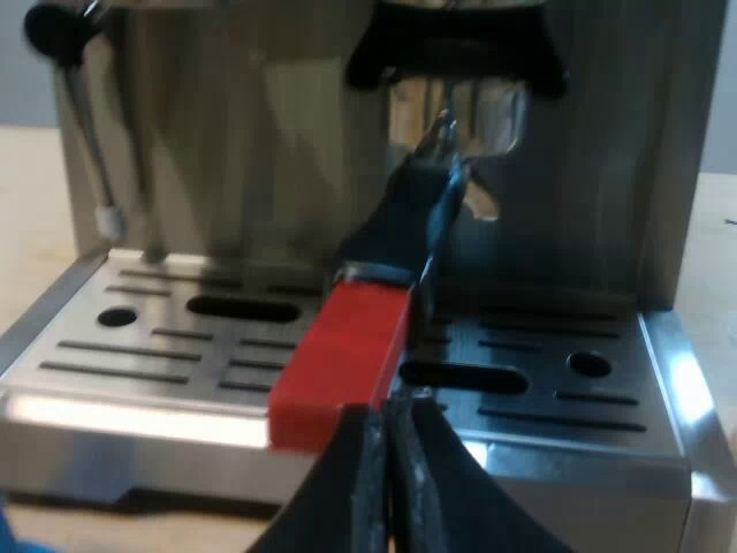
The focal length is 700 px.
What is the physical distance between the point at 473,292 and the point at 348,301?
0.201 m

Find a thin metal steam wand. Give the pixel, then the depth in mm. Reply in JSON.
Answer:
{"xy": [85, 149], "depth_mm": 347}

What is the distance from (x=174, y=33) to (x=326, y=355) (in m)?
0.235

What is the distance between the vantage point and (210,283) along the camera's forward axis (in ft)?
1.201

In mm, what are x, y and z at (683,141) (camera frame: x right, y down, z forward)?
(137, -67, 320)

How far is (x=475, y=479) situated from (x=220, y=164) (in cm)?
29.8

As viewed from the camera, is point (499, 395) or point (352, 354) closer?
point (352, 354)

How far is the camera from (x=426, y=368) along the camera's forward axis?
316 millimetres

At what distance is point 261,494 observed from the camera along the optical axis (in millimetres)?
285

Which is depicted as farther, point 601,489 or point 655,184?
point 655,184

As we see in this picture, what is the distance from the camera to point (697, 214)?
57.0 centimetres

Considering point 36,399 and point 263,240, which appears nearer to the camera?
point 36,399

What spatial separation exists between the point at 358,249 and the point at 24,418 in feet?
0.590

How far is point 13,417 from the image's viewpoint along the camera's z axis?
0.286 m

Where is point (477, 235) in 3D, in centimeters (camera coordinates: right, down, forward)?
(5.0, -2.7, 35.4)

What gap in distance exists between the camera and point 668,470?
0.265 m

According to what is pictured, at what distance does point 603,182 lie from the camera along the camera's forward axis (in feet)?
1.088

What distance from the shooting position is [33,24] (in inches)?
12.31
